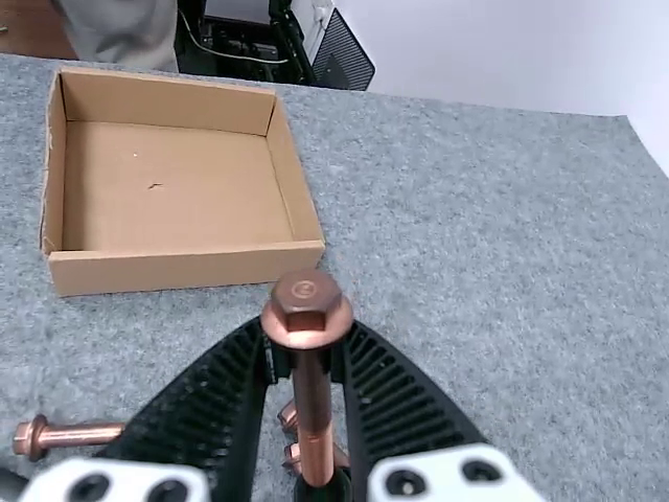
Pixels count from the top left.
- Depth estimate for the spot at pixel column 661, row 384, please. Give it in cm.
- The z-distance from the camera to the spot at pixel column 661, row 384 is 36.0 cm.
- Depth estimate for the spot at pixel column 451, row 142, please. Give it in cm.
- The z-distance from the camera to the spot at pixel column 451, row 142 is 49.8 cm.
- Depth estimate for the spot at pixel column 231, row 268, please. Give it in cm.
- The z-distance from the camera to the spot at pixel column 231, row 268 is 29.6 cm.
